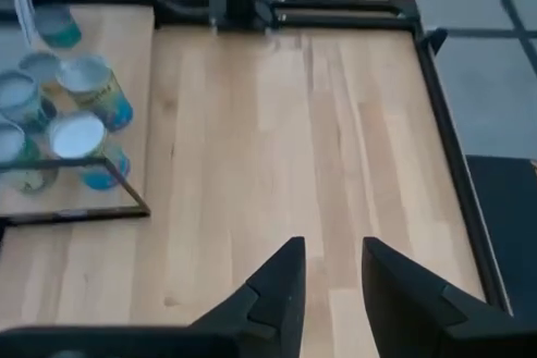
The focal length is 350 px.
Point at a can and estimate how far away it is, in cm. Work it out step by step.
Location: (86, 78)
Opposite edges: (78, 105), (114, 78)
Span in pixels = √((114 − 78)² + (105 − 78)²) = 45 px
Actual span ≈ 6.0 cm
Depth = focal length × actual span ÷ span in pixels = 350 × 6.0 ÷ 45 = 46.7 cm
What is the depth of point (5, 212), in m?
0.485
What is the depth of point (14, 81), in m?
0.477
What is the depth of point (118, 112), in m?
0.525
